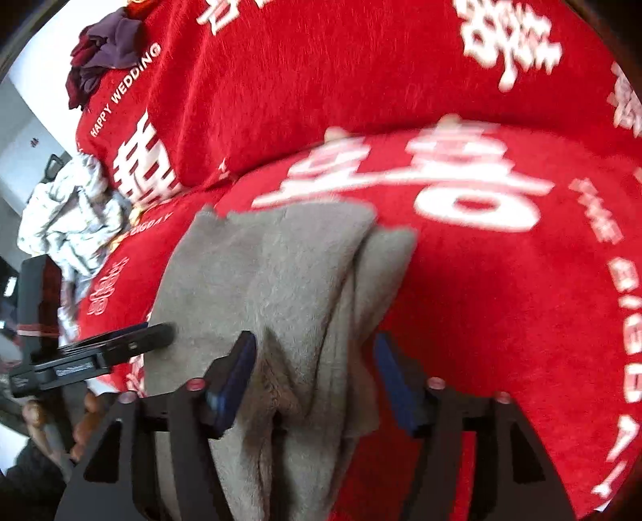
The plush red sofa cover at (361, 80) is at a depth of 27.4 cm.
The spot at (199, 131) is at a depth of 42.4 cm.
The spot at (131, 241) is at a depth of 58.4 cm.
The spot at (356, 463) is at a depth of 12.1 cm.
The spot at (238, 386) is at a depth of 8.3 cm.
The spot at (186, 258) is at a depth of 21.5 cm.
